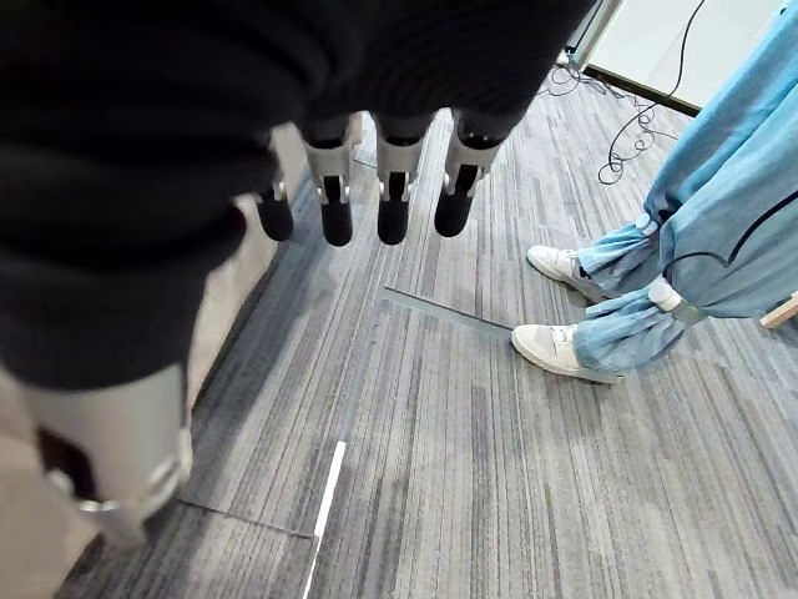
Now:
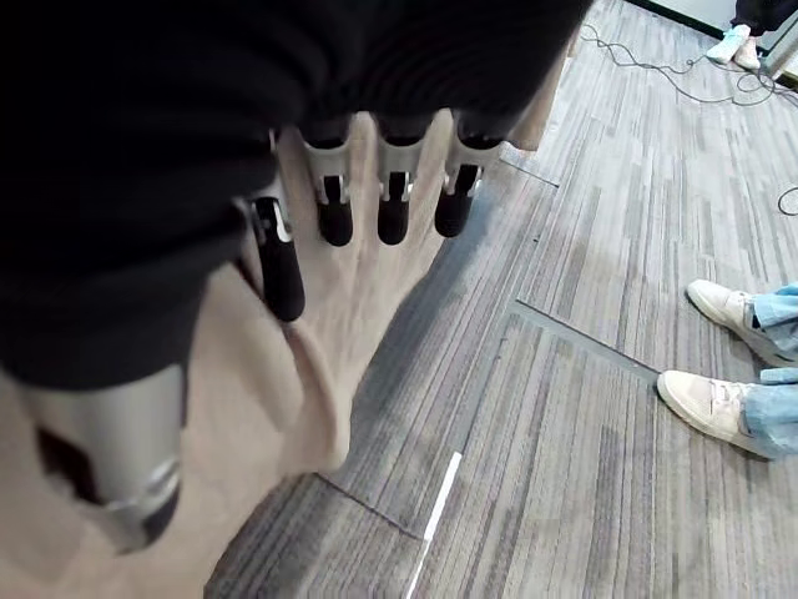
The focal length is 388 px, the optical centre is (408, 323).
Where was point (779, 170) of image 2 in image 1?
moved
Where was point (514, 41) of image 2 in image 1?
on the gripper
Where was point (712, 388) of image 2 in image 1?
on the gripper
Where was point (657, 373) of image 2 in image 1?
on the gripper
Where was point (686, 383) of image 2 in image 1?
on the gripper
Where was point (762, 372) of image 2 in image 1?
on the gripper
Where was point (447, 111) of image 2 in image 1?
on the gripper
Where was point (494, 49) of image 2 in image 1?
on the gripper
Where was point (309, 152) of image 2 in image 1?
on the gripper
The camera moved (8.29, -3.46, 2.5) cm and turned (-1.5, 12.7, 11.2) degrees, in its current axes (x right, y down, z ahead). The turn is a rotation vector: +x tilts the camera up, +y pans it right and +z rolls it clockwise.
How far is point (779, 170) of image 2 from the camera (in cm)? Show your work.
Same point in image 1: it moved, so can't triangulate
Depth by eye ≈ 4.4 cm
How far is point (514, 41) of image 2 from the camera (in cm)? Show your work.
Same point in image 1: it moves with the camera, so can't triangulate
Depth by eye ≈ 5.1 cm
